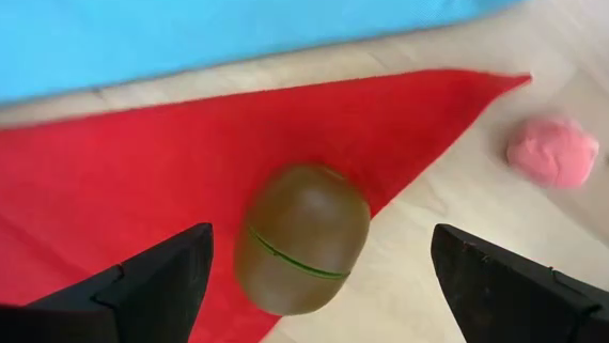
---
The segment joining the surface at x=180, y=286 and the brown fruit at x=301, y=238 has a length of 2.0 inches.
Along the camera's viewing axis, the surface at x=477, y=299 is 3.3 inches out.
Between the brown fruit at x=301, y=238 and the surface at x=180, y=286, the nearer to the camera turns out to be the surface at x=180, y=286.
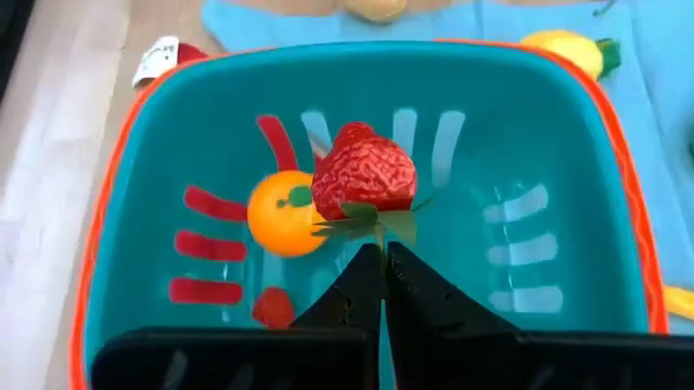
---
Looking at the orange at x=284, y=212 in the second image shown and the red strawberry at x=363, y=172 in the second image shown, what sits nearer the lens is the red strawberry.
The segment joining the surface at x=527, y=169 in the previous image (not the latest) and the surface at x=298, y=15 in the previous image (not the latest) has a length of 4.4 inches.
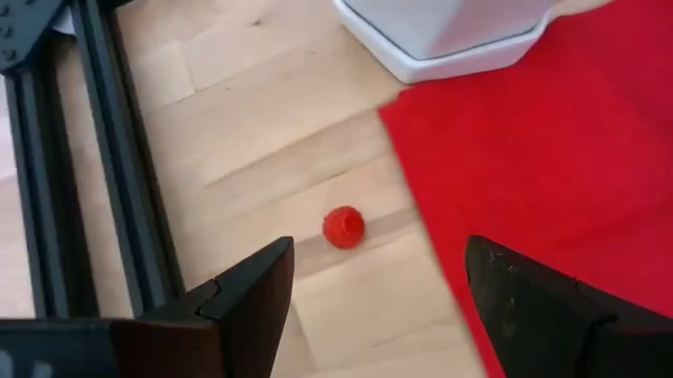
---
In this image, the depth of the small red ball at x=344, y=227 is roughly 6.7 inches.
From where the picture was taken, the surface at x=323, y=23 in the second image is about 11.4 inches away.
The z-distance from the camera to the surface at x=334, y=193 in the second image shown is 4.3 inches.
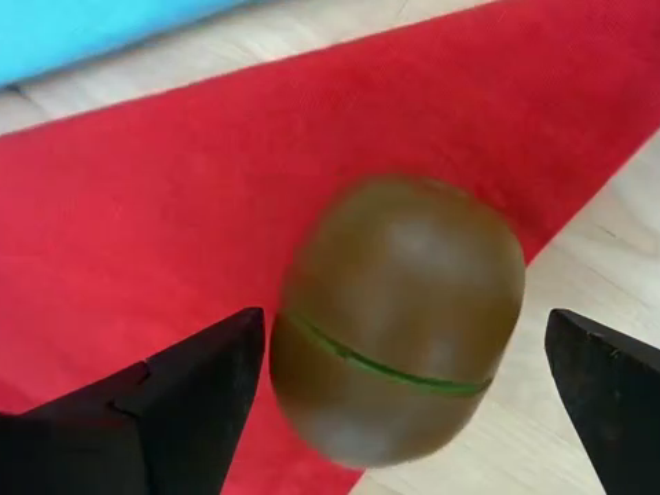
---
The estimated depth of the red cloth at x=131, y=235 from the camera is 5.1 inches.
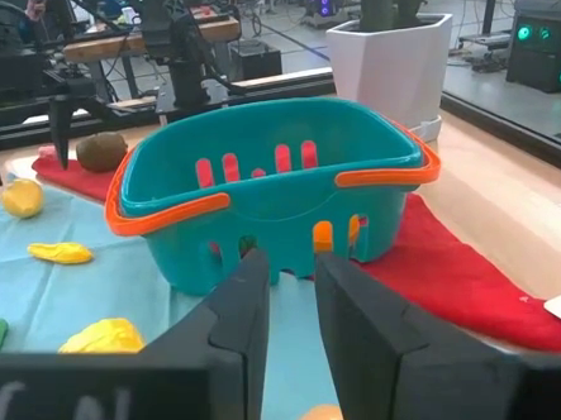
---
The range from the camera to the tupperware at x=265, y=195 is 10.3 inches.
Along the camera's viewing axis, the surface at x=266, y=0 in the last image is 170.2 inches out.
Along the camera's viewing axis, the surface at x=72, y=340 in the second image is 5.8 inches out.
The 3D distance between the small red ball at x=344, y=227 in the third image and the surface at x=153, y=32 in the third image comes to 7.4 inches.
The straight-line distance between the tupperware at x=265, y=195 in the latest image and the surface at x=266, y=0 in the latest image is 183.1 inches.
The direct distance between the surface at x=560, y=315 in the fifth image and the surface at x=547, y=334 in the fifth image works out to 0.7 inches.
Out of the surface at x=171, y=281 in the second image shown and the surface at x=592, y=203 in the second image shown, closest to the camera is the surface at x=592, y=203 in the second image shown.
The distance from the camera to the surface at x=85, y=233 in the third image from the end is 7.9 inches.
